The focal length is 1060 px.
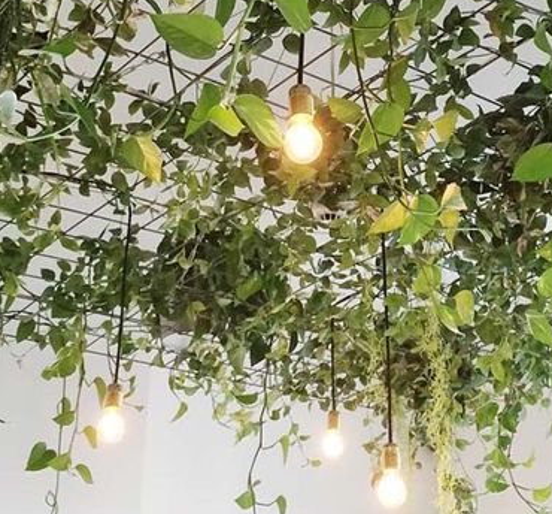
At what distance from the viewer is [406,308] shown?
2.05m

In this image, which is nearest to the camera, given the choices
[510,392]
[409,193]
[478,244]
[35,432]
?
[409,193]

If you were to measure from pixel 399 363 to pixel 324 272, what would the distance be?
0.38 meters

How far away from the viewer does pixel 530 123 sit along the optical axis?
4.96 ft

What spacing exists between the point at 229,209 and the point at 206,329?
0.96 ft

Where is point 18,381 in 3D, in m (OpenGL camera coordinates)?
(-0.77, -0.37, -3.29)

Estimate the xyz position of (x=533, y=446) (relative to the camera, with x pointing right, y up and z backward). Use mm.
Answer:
(946, -694, -3878)

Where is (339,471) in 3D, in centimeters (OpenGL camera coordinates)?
(25, -82, -412)

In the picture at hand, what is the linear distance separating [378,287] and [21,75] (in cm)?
94

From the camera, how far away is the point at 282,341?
2228 mm

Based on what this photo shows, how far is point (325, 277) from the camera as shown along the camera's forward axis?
213 cm

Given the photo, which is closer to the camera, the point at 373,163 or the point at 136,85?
the point at 373,163

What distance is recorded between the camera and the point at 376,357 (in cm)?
227

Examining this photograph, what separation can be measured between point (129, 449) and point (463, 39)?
229 centimetres

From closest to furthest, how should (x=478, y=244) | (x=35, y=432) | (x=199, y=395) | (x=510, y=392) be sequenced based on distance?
(x=478, y=244) < (x=510, y=392) < (x=35, y=432) < (x=199, y=395)

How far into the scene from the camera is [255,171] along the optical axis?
67.3 inches

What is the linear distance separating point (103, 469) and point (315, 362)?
3.08 feet

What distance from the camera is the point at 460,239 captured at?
1.87 metres

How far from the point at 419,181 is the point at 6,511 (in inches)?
73.7

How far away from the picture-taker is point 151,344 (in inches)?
98.1

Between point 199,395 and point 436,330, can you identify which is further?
point 199,395

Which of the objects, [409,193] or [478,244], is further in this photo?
[478,244]

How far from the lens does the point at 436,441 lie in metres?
2.04
